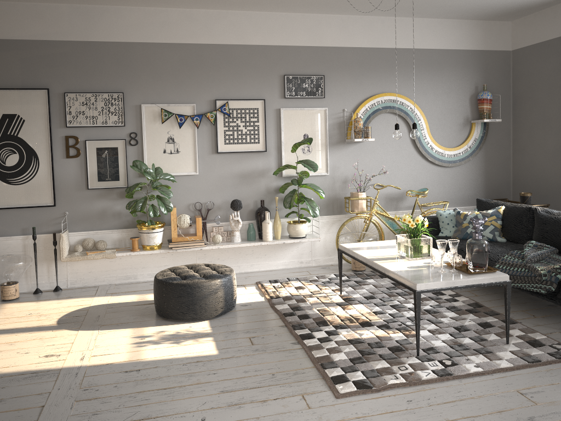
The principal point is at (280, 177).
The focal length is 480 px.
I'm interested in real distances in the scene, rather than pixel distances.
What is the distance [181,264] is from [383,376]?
310cm

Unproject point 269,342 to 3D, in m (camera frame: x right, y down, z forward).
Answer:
(-0.08, 1.22, 3.58)

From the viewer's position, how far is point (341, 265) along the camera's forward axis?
458 cm

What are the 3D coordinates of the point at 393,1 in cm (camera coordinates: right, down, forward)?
(125, -193, 534)

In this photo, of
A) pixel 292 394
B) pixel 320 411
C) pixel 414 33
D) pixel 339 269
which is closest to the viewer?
pixel 320 411

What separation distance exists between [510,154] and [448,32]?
183 centimetres

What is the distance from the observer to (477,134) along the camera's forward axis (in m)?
6.29

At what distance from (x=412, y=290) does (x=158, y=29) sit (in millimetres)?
3860

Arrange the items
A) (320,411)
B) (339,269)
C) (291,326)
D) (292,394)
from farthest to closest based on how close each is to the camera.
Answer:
1. (339,269)
2. (291,326)
3. (292,394)
4. (320,411)

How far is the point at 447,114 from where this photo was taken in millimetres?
6211

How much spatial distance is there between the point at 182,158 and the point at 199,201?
1.72 ft

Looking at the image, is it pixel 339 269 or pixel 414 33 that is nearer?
pixel 339 269

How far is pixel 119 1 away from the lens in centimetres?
503

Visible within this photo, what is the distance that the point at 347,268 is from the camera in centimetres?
569

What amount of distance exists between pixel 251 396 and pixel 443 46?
4971 millimetres

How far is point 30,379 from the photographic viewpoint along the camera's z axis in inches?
122

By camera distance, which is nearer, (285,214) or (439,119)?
(285,214)

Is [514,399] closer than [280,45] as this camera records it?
Yes

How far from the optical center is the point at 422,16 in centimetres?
597

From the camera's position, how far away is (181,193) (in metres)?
5.45

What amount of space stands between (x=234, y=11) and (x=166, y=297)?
3.25m

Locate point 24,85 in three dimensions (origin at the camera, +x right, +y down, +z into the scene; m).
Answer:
(-2.65, -0.95, 5.02)

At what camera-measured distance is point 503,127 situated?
6.42 metres
